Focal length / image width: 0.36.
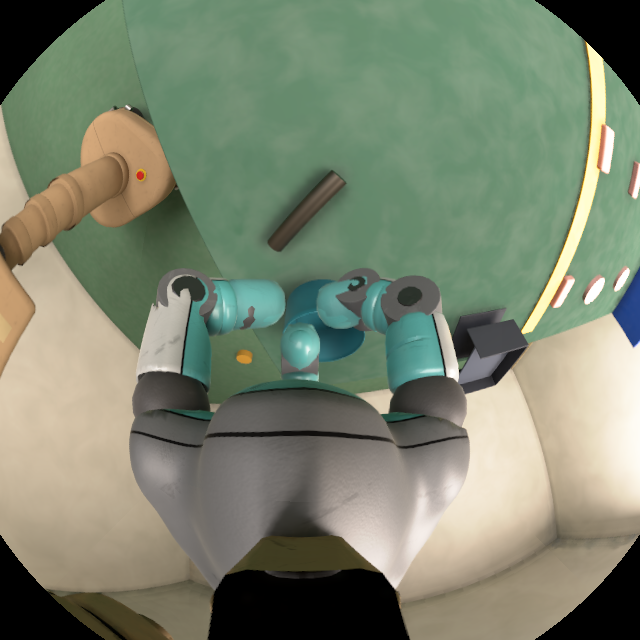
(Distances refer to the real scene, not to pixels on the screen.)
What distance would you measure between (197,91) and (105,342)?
2.017 m

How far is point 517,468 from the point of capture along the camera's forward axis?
4.361ft

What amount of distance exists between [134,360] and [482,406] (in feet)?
11.106

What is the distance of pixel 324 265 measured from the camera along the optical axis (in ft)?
0.897

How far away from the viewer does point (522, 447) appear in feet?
4.732

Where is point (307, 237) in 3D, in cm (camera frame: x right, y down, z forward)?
(-1.4, -9.1, 24.5)

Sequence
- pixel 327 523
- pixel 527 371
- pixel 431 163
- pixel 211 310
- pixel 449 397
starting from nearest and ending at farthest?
pixel 327 523
pixel 449 397
pixel 211 310
pixel 431 163
pixel 527 371

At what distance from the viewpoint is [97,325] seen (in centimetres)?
122.0

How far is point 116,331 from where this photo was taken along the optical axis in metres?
1.419

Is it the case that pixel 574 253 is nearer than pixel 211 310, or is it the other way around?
pixel 211 310

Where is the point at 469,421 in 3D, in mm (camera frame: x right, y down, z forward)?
(1487, 1010, 1824)

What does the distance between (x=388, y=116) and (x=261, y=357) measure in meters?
1.752

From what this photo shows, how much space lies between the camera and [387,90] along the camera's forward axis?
12.7 centimetres

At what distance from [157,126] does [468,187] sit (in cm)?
33.3

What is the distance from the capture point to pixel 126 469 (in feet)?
3.705

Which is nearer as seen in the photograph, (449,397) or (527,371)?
(449,397)

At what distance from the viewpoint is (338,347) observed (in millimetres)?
330

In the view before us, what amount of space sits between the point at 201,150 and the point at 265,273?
6.47 inches

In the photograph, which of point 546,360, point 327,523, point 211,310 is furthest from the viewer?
point 546,360

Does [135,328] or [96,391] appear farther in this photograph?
[135,328]

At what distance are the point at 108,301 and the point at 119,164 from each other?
1.270 metres

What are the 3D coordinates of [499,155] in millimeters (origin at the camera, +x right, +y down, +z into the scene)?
(199, -183, 156)

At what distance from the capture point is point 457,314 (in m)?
0.347
